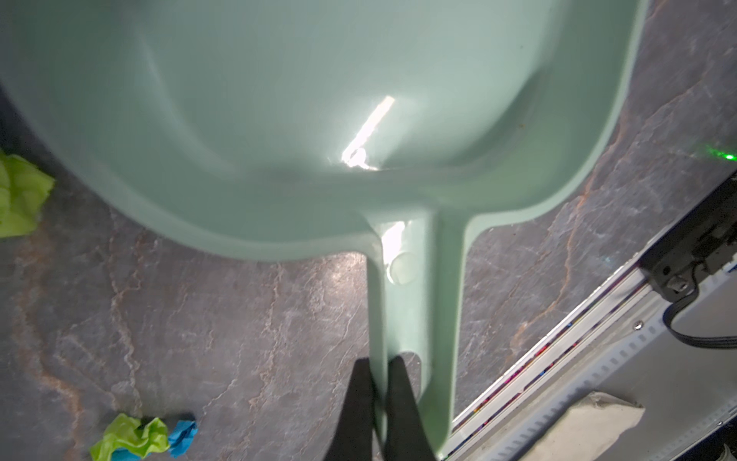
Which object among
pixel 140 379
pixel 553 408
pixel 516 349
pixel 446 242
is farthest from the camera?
pixel 553 408

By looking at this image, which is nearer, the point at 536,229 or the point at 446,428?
the point at 446,428

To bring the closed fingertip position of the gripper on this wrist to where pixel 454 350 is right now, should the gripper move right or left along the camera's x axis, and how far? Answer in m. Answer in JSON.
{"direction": "right", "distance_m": 0.026}

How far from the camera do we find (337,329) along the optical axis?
0.16 meters

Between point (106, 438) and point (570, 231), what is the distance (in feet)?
0.96

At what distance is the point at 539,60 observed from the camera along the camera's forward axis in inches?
3.63

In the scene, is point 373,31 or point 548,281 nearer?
point 373,31

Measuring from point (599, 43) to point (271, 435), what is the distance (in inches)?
10.57

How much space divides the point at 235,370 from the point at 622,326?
31.9cm

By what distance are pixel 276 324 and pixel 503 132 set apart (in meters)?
0.14

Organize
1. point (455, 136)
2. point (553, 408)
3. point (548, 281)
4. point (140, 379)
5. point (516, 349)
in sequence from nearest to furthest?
point (455, 136) < point (140, 379) < point (548, 281) < point (516, 349) < point (553, 408)

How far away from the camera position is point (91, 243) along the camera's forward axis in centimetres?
10.9

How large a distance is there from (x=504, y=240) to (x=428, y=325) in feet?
0.32

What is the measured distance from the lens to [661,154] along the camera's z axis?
0.16m

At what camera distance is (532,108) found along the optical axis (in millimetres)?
95

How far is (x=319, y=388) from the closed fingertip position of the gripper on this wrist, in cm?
10.7

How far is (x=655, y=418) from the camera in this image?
1.178 feet

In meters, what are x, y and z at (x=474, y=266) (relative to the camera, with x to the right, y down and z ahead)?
(0.064, 0.023, 0.163)

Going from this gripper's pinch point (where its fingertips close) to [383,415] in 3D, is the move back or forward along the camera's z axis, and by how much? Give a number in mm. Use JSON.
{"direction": "back", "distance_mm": 21}

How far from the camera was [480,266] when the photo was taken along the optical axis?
164mm

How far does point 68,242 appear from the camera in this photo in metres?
0.11

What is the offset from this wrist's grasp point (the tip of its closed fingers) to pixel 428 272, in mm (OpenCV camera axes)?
(18, -38, -13)

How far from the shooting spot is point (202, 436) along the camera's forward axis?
17.4 cm

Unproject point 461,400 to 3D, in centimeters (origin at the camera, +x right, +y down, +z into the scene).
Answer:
(7.8, 14.3, 22.8)

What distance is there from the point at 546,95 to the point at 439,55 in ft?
0.14

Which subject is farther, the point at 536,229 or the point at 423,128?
the point at 536,229

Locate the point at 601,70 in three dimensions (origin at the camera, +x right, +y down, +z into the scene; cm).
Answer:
(7.2, -4.6, 8.1)
